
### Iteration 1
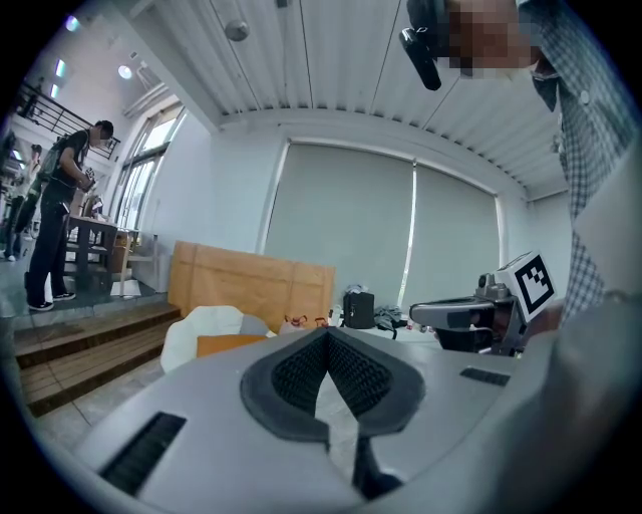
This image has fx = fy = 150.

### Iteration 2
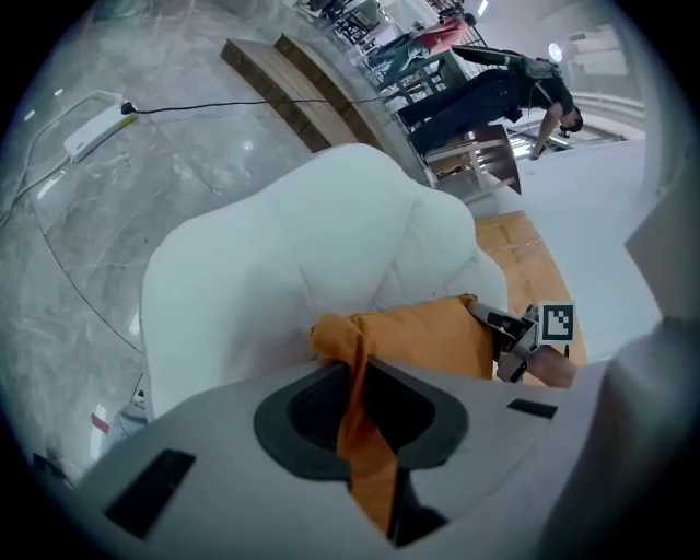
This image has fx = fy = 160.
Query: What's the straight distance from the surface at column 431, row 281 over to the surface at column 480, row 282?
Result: Around 0.5 ft.
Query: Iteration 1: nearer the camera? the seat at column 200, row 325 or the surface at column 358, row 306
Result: The seat at column 200, row 325.
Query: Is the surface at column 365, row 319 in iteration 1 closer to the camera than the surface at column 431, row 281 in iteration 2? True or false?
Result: False.
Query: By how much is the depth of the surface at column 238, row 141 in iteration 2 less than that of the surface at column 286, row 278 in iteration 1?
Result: 3.5 ft.
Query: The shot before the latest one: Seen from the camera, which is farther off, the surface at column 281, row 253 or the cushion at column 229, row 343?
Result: The surface at column 281, row 253.
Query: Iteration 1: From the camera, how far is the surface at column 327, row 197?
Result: Around 5.7 ft.
